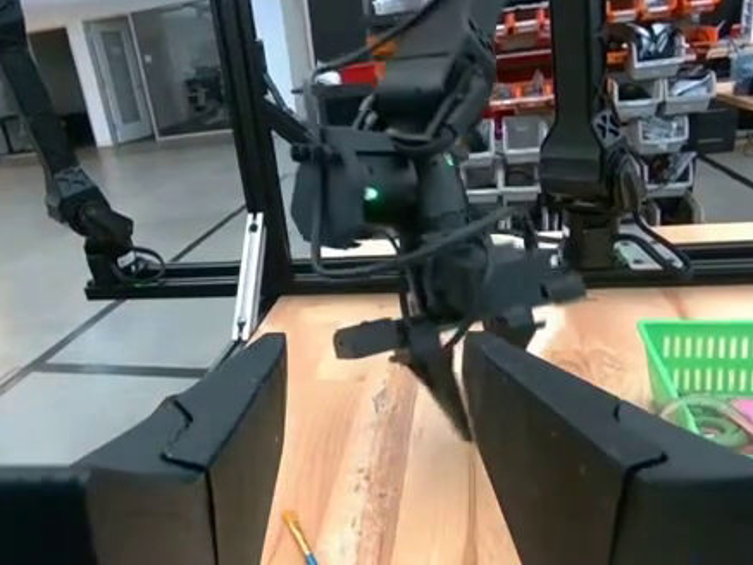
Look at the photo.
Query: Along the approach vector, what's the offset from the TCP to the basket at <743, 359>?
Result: 25.1 cm
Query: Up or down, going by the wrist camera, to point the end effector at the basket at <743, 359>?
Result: Down
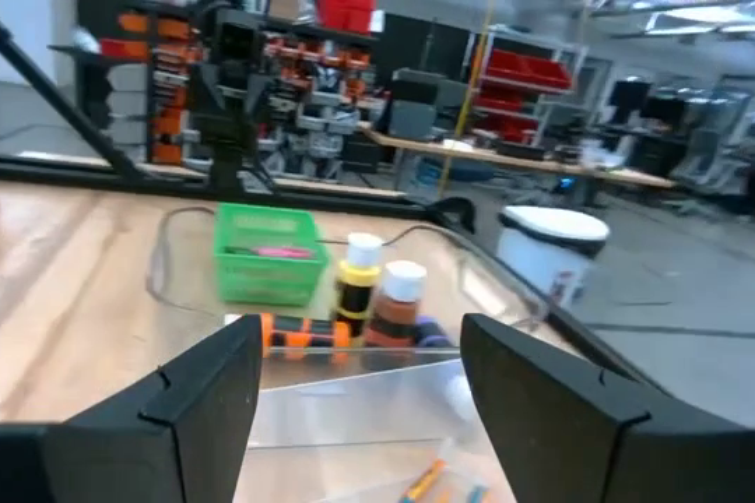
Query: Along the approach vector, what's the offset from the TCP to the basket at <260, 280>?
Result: 30.3 cm
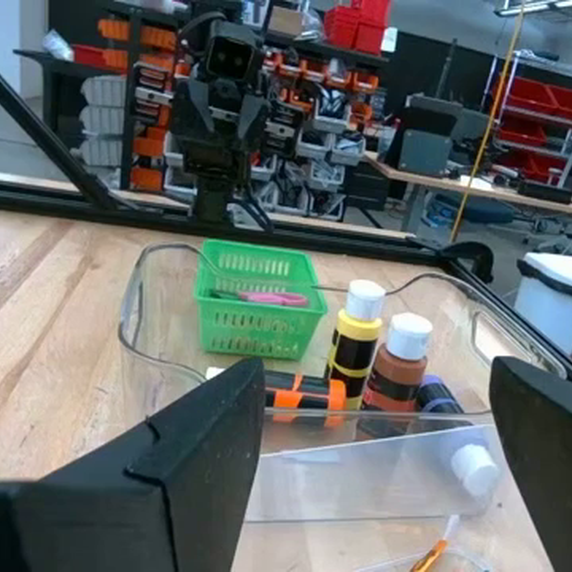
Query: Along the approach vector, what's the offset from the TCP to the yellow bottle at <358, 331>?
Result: 24.4 cm
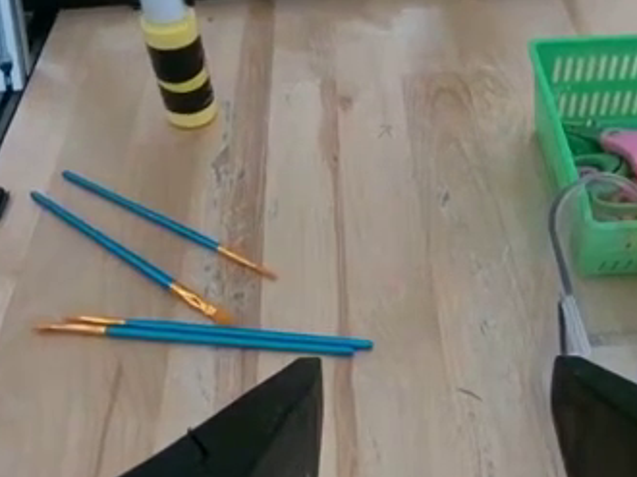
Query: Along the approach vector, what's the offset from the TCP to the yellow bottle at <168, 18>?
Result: 30.2 cm
